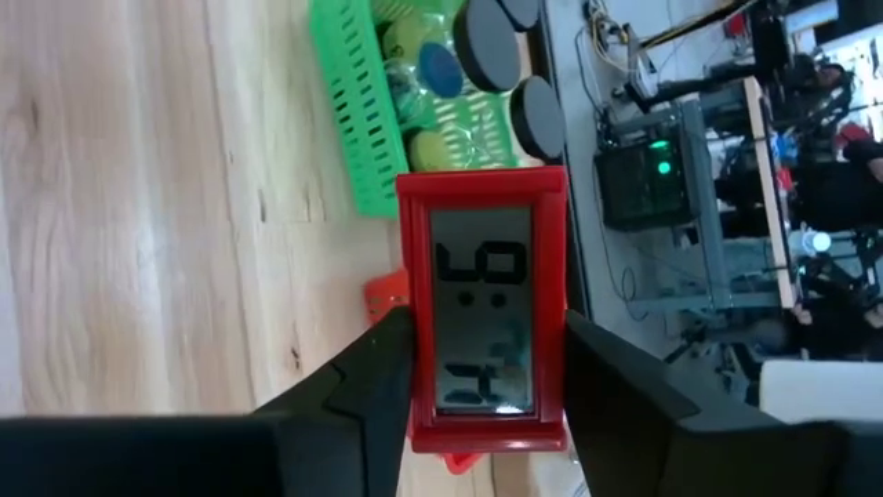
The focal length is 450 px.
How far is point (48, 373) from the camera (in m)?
0.16
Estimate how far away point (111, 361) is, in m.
0.17
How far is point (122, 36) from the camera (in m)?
0.19
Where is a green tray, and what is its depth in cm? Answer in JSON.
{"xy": [366, 98], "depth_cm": 23.3}
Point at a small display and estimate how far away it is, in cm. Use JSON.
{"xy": [479, 240], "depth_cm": 9.3}
